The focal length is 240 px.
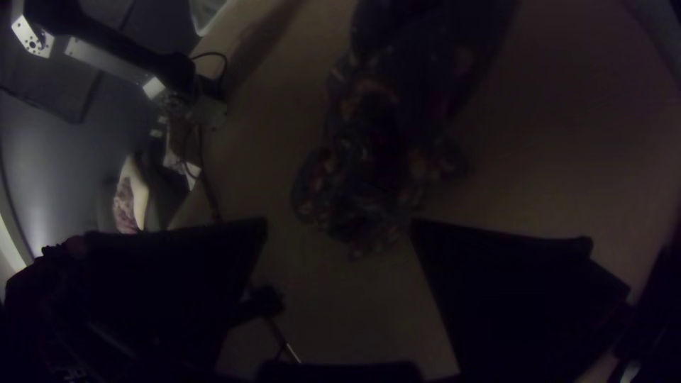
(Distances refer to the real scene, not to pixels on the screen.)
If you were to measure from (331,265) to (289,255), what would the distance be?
0.06m

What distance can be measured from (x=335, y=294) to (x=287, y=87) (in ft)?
0.93

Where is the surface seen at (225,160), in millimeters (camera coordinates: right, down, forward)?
(-190, -3, 370)

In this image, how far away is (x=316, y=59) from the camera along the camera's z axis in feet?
1.04

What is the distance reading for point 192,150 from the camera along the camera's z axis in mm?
417

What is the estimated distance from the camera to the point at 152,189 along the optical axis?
1361 mm

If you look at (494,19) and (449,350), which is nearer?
(449,350)

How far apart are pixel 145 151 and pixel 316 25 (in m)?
2.10

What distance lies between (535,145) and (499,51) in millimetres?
113

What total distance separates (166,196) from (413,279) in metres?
1.84

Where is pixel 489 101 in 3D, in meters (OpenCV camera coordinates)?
(0.156, -0.064, 0.215)

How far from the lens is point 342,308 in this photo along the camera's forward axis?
253 millimetres

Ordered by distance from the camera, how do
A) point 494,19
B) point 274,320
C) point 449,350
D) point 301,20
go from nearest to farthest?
point 449,350 < point 494,19 < point 274,320 < point 301,20

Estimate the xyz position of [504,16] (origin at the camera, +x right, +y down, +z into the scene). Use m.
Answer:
(0.202, -0.181, 0.210)

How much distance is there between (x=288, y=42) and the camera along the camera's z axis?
0.35 meters

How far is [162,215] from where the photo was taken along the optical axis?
1.35m

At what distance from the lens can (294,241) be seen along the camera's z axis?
293 mm

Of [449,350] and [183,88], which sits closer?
[449,350]

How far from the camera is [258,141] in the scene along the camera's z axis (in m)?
0.34

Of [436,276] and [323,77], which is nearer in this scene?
[436,276]

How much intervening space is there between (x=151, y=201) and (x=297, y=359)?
1.69 metres

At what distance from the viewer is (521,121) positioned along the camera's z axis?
7.80 inches

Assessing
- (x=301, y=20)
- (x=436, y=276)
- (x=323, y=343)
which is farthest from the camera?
(x=301, y=20)
